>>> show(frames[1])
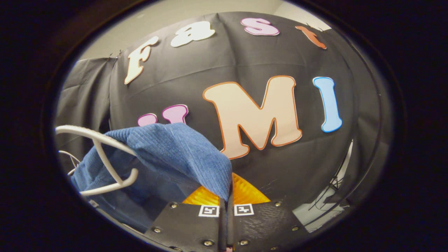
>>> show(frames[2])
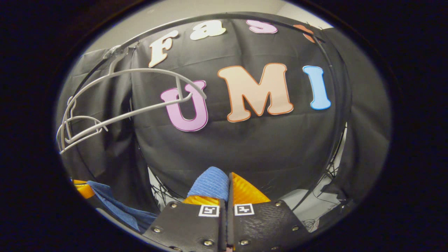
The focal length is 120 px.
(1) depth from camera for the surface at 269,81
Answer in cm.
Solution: Approximately 46.7 centimetres
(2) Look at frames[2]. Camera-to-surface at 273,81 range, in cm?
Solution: Approximately 46.4 centimetres
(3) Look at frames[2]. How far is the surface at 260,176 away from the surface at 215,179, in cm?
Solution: Approximately 63.2 centimetres
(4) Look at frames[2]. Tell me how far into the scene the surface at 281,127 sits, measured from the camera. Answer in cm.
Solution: Approximately 52.3 centimetres
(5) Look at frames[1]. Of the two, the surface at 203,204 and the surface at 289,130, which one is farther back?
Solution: The surface at 289,130
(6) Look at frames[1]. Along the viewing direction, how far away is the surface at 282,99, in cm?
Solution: Approximately 35.5 centimetres
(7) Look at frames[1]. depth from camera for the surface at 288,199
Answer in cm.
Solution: Approximately 43.1 centimetres
